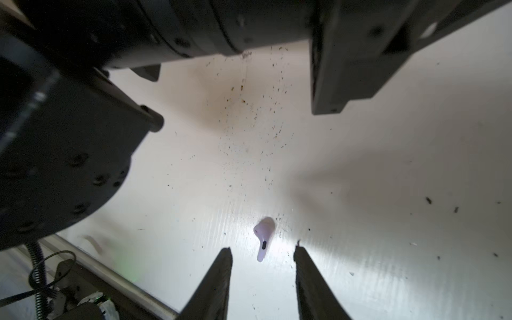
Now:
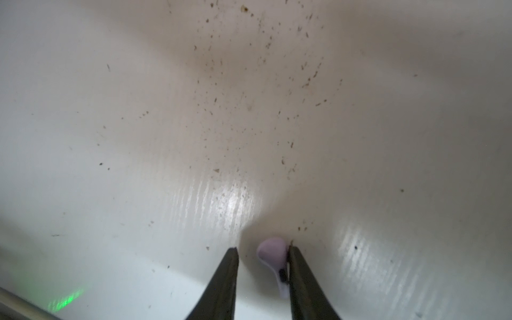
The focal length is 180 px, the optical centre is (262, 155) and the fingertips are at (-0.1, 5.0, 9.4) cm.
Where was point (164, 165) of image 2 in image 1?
[202, 185]
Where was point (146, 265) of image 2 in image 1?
[189, 246]
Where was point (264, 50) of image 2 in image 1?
[253, 120]
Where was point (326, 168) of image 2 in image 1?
[288, 182]
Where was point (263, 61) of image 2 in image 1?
[253, 126]
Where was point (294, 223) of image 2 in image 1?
[273, 215]
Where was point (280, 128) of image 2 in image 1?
[263, 160]
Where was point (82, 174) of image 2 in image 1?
[157, 191]
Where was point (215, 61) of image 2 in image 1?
[229, 127]
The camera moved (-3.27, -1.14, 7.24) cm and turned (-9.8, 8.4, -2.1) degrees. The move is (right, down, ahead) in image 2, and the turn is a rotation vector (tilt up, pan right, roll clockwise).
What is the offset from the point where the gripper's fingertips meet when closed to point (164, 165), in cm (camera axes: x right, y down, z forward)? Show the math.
Same point in image 1: (202, 185)
Lens distortion: small, but non-square pixels can throw off triangulation
Depth: about 10.5 cm
Right of the camera = (x - centre x) * depth / focal length = (164 - 262) * 10.5 / 180 = -5.7 cm
Down from the camera = (y - centre y) * depth / focal length = (165 - 155) * 10.5 / 180 = 0.6 cm
From the fingertips = (right, down, depth) - fingertips = (-5.7, 0.6, 10.5) - (-0.1, 5.0, 9.4) = (-5.6, -4.4, 1.1) cm
Is that point where the fingertips would close? no
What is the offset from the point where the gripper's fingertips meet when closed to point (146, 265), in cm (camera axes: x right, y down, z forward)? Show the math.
Same point in image 1: (189, 246)
Lens distortion: small
With the camera's turn undone = (189, 246) rotated by (9.8, -8.4, 2.1) degrees = (160, 212)
Disparity in y = 212 - 265 = -53 px
Pixels from centre = 212 - 155 = 57 px
Depth = (focal length * move down - pixels from centre * move ahead) / disparity = (180 * (-1.14) - 57 * 7.24) / (-53) = (-205.2 - 412.68) / (-53) = -617.88 / (-53) = 11.7 cm
Right of the camera: about -7.6 cm
Down from the camera: about 6.7 cm
From the fingertips = (right, down, depth) - fingertips = (-7.6, 6.7, 11.7) - (-0.1, 5.0, 9.4) = (-7.5, 1.7, 2.3) cm
Is that point where the fingertips would close? no
